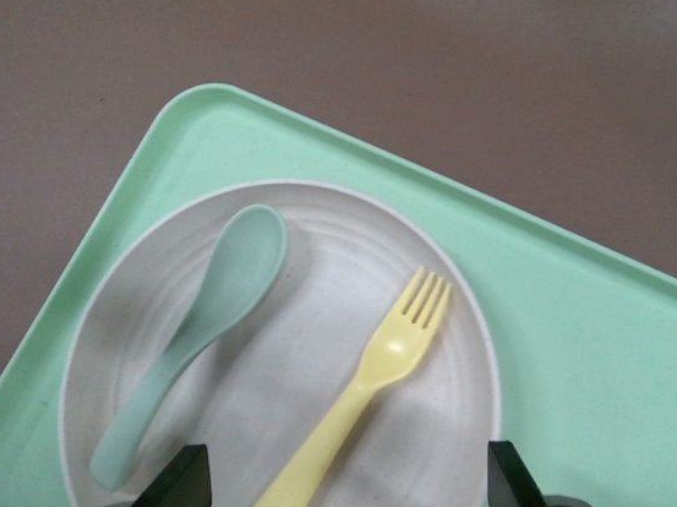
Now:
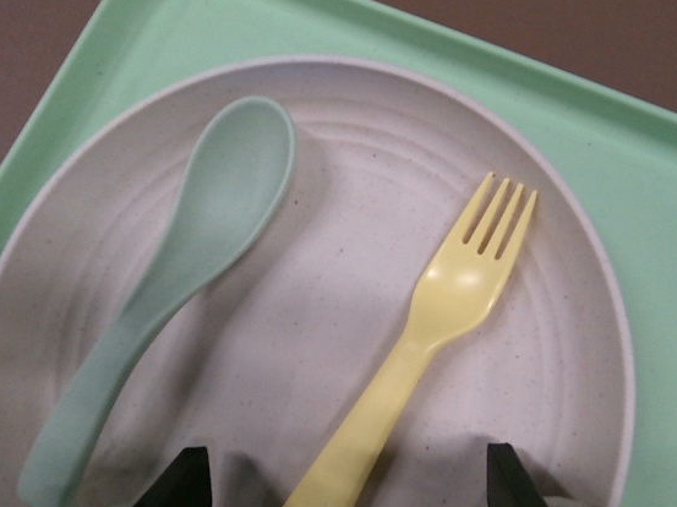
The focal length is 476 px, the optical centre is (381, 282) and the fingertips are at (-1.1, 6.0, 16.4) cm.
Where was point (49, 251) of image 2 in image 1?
[116, 304]
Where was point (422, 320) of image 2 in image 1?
[368, 369]
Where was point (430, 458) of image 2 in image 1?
[369, 466]
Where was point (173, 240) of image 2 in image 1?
[200, 301]
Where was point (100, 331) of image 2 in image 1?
[148, 360]
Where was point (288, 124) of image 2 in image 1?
[282, 225]
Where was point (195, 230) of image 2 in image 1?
[216, 295]
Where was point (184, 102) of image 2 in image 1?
[211, 204]
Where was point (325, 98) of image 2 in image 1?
[310, 205]
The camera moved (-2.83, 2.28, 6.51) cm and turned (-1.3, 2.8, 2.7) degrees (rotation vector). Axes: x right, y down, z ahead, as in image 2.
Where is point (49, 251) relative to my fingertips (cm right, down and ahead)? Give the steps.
Same point in image 1: (116, 304)
Lens distortion: small
Without the rotation = (116, 304) rotated by (1.3, -2.8, -2.7) degrees = (86, 307)
Shift in y = 307 - 251 = 56 px
Pixels from centre = 307 - 282 = 25 px
Depth = (focal length * move down - pixels from centre * move ahead) / shift = (476 * 2.28 - 25 * 6.51) / 56 = (1085.28 - 162.75) / 56 = 922.53 / 56 = 16.5 cm
Right of the camera = (x - centre x) * depth / focal length = (49 - 381) * 16.5 / 476 = -11.5 cm
Down from the camera = (y - centre y) * depth / focal length = (251 - 282) * 16.5 / 476 = -1.1 cm
From the fingertips = (right, down, depth) - fingertips = (-11.5, -1.1, 16.5) - (-1.1, 6.0, 16.4) = (-10.4, -7.1, 0.1) cm
If I closed now, would that point be between the fingertips? no
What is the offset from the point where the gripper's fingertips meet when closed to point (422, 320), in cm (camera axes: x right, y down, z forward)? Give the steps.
Same point in image 1: (368, 369)
Lens distortion: small
Without the rotation = (368, 369) rotated by (1.3, -2.8, -2.7) degrees = (349, 359)
Shift in x = 349 - 422 = -73 px
Pixels from centre = 349 - 381 = -32 px
Depth = (focal length * move right - pixels from centre * move ahead) / shift = (476 * (-2.83) - (-32) * 6.51) / (-73) = (-1347.08 - (-208.32)) / (-73) = -1138.76 / (-73) = 15.6 cm
Right of the camera = (x - centre x) * depth / focal length = (422 - 381) * 15.6 / 476 = 1.3 cm
Down from the camera = (y - centre y) * depth / focal length = (320 - 282) * 15.6 / 476 = 1.2 cm
From the fingertips = (right, down, depth) - fingertips = (1.3, 1.2, 15.6) - (-1.1, 6.0, 16.4) = (2.4, -4.8, -0.8) cm
If I closed now, would that point be between the fingertips? no
